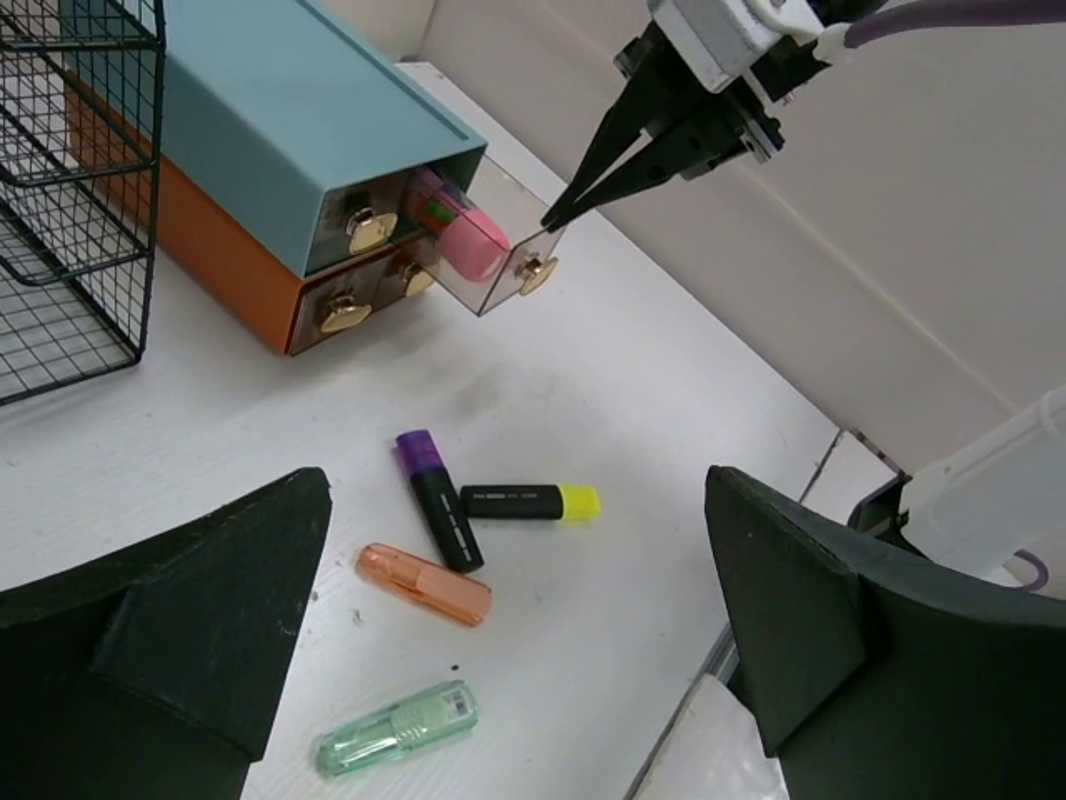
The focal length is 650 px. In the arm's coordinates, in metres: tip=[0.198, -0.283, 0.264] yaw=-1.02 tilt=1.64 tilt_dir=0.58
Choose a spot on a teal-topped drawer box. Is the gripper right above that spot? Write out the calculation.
Teal-topped drawer box: at (250, 150)
Where the gripper would land: (309, 770)
Offset right in the image ≈ -0.125 m
Offset up in the image ≈ 0.278 m
Image right, in the arm's axes = (cos(yaw), sin(yaw)) = (cos(-1.02), sin(-1.02)) = (0.523, -0.852)
Image up, in the arm's axes = (-sin(yaw), cos(yaw)) = (0.852, 0.523)
Move = offset right × image right + offset up × image up = -0.125 × (0.523, -0.852) + 0.278 × (0.852, 0.523) = (0.171, 0.252) m
Target = tip + move = (0.198, -0.283) + (0.171, 0.252) = (0.369, -0.031) m
Length of the move = √(0.171² + 0.252²) = 0.305 m
Lined up (within 0.02 m)? 0.305 ≥ 0.02, so no
